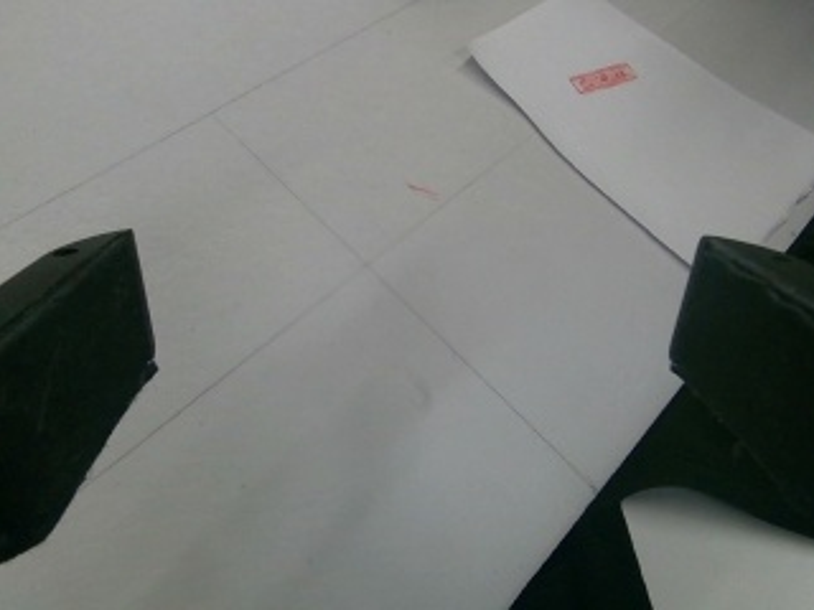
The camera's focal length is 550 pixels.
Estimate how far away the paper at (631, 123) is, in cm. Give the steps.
Actual size ≈ 15.4 cm
Endpoints: (489, 34), (785, 219)
Size in the image = √((785 - 489)² + (219 - 34)²) = 349 px
Distance from the camera = focal length × actual size / size in the image = 550 × 15.4 / 349 = 24.3 cm
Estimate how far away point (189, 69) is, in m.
0.230
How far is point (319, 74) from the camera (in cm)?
23.8
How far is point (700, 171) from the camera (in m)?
0.240
